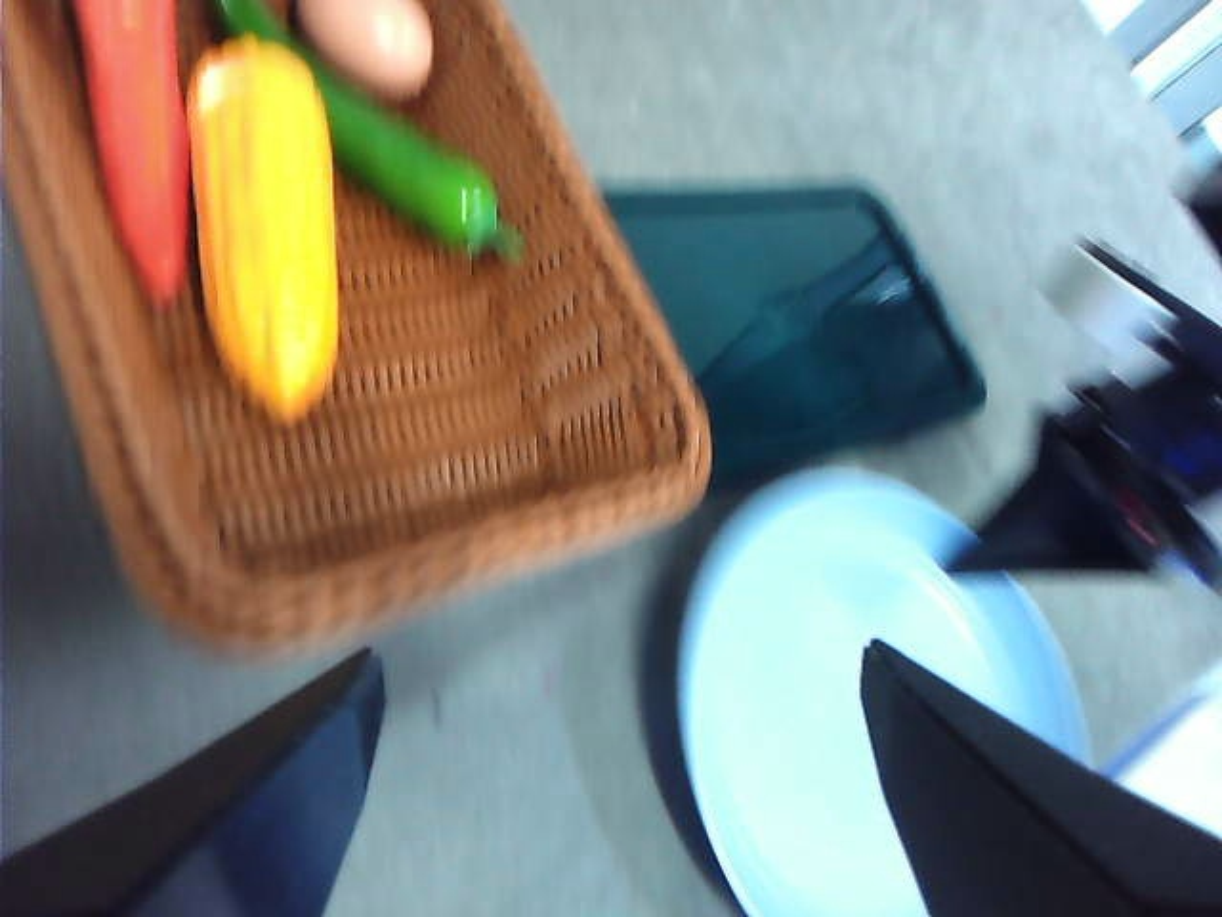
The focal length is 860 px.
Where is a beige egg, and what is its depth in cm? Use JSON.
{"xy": [367, 35], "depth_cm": 36.2}
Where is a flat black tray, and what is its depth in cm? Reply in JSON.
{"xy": [802, 325], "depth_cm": 48.1}
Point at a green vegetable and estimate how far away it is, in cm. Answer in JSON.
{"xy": [403, 161], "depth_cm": 34.6}
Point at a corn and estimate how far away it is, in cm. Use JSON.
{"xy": [264, 218], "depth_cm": 28.4}
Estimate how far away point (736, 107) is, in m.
0.55
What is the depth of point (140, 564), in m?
0.22
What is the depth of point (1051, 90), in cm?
79.7
